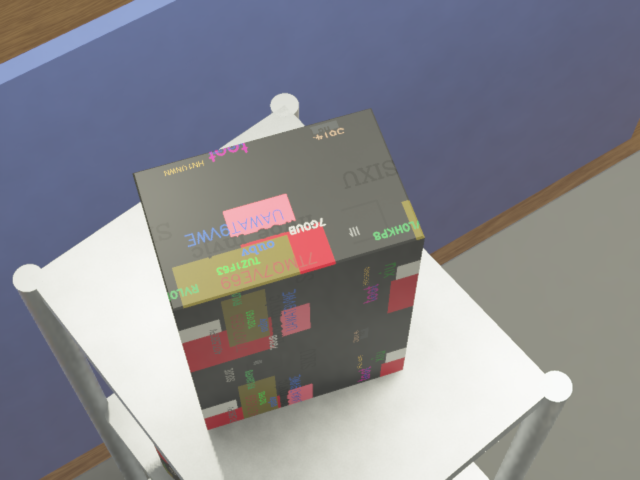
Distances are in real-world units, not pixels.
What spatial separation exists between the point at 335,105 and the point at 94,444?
0.737 m

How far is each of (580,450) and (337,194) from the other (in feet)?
2.059

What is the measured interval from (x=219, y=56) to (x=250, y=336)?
707 millimetres

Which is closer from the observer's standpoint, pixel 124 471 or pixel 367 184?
pixel 367 184

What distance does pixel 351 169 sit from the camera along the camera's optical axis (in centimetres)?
47.4

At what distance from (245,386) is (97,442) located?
1305 mm

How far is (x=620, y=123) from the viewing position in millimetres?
1962

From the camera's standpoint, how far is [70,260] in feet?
2.043

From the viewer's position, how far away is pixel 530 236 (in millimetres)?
1117

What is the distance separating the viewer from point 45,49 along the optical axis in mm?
1025

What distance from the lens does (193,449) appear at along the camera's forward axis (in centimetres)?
57.3

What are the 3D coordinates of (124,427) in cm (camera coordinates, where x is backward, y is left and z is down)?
(-79.5, 13.6, 13.1)

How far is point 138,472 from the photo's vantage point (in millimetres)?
936

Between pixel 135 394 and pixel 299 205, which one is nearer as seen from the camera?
pixel 299 205

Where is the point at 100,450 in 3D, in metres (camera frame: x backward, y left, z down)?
(-1.791, 0.345, 0.330)

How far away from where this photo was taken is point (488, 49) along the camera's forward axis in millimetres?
1473
